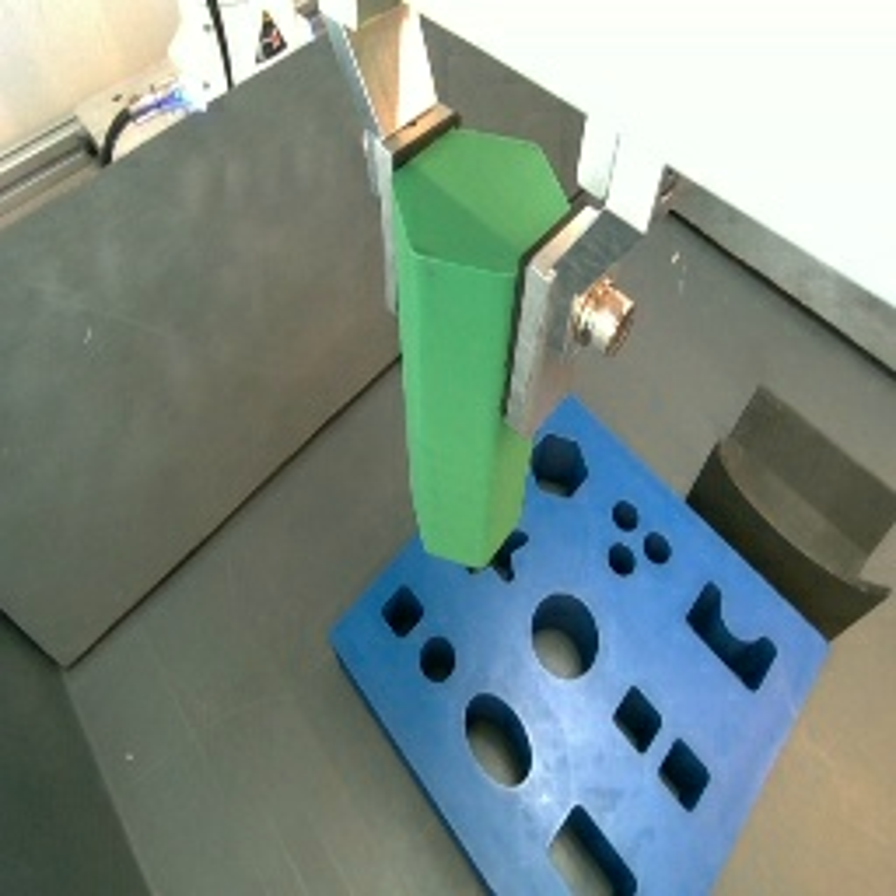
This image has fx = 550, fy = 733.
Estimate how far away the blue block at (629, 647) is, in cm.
32.0
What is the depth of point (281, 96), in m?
0.406
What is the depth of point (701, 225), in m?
0.580
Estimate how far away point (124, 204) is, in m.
0.339
